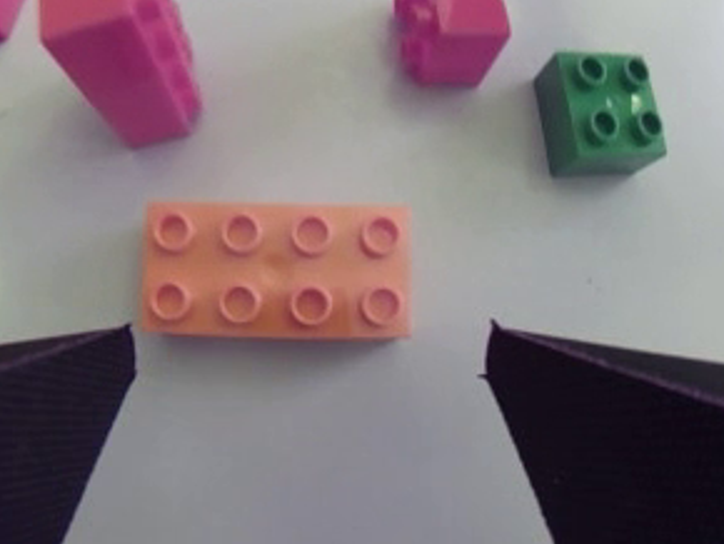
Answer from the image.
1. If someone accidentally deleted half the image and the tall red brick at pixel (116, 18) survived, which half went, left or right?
right
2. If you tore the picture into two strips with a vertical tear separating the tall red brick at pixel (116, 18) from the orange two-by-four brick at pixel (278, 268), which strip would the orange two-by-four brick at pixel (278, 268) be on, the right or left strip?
right
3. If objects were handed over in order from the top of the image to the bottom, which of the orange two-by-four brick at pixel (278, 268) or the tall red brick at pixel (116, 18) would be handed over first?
the tall red brick
